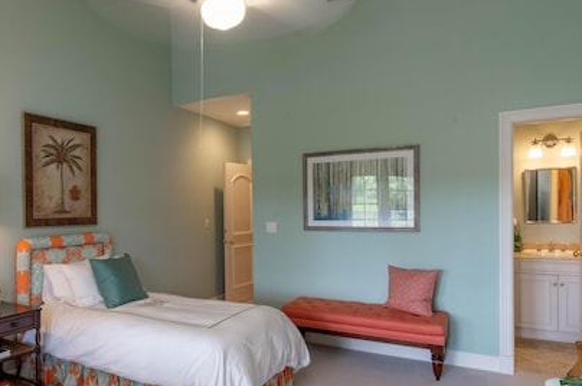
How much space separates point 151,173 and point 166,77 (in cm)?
122

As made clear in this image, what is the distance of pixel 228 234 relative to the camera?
585cm

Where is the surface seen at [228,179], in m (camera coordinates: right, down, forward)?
(-0.89, -0.18, 5.91)

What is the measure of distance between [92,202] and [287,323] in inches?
89.6

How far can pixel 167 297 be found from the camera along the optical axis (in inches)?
141

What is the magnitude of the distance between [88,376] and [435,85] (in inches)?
148

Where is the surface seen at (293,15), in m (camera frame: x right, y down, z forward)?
(-0.01, -1.80, 4.56)

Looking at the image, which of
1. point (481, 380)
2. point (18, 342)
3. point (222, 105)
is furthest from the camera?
point (222, 105)

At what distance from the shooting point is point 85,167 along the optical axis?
394 cm

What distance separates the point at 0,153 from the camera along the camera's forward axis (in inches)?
126

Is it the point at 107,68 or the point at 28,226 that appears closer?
the point at 28,226

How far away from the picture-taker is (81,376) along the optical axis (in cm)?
282

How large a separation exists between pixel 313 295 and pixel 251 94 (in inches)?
91.6

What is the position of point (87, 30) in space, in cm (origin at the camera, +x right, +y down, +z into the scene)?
(-200, -158, 405)

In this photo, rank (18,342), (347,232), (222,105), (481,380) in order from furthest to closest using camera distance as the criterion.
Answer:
1. (222,105)
2. (347,232)
3. (481,380)
4. (18,342)

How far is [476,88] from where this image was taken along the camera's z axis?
13.1 feet

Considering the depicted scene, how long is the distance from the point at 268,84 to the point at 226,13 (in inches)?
81.8

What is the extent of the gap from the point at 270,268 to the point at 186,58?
2.70 meters

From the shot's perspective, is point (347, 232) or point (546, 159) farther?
point (546, 159)

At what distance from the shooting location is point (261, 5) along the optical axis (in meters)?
4.55

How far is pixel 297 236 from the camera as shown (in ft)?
15.3

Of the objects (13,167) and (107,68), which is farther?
(107,68)

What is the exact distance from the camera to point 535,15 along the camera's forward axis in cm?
384
